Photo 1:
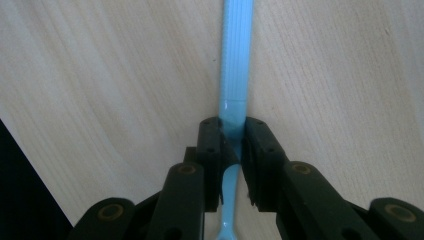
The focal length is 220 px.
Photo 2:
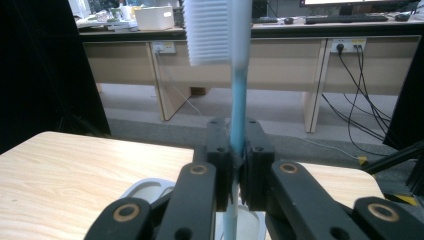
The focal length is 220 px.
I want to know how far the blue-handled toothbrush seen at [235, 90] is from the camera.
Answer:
3.2 in
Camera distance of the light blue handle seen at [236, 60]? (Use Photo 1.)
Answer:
3.5 in
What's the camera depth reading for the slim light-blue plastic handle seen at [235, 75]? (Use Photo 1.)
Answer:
3.5 in
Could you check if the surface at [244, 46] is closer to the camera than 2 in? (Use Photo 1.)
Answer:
No
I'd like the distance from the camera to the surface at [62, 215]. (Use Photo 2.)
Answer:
13.9 in
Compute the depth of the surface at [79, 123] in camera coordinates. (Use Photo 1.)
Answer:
4.3 in
